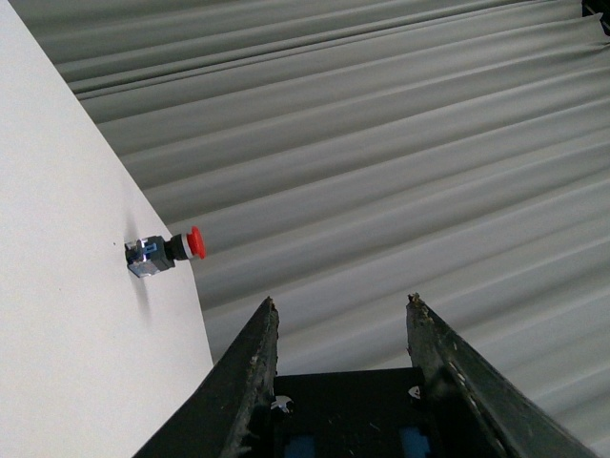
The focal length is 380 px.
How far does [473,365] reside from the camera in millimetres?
72

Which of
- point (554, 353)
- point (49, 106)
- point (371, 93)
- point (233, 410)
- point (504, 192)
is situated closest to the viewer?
point (233, 410)

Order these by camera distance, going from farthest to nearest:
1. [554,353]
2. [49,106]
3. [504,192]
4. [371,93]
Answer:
[371,93]
[504,192]
[554,353]
[49,106]

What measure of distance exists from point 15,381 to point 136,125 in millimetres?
1112

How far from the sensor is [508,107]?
1.26 meters

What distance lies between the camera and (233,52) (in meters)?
1.30

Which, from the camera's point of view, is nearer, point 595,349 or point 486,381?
point 486,381

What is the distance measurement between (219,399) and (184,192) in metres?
1.08

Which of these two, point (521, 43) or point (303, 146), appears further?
point (521, 43)

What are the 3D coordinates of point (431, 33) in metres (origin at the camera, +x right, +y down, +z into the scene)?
(0.457, -0.725, 1.365)

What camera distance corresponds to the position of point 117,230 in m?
0.44

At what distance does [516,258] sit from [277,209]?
67.3 cm

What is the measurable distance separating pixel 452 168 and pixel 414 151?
12.8 cm

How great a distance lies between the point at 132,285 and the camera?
0.43m

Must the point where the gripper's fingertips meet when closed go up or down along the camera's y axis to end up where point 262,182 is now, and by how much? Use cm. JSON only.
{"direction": "up", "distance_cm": 17.1}

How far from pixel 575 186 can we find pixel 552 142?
0.17 meters

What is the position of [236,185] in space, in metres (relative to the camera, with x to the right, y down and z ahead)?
(-0.197, -0.143, 1.105)

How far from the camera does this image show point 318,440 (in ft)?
0.23

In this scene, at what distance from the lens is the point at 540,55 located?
4.425ft

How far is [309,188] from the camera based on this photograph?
3.583 feet

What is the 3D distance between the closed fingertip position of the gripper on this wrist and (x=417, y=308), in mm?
20

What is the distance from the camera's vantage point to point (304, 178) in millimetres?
1136

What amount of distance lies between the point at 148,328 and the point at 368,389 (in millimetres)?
429

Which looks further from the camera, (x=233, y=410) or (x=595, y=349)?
(x=595, y=349)

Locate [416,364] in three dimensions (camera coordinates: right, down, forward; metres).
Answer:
(0.026, 0.029, 0.087)

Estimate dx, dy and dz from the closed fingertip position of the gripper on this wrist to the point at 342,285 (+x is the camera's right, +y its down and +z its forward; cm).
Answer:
(8.8, 11.3, 88.4)

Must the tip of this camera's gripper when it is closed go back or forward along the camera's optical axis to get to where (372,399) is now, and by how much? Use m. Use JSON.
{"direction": "back", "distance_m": 0.024}
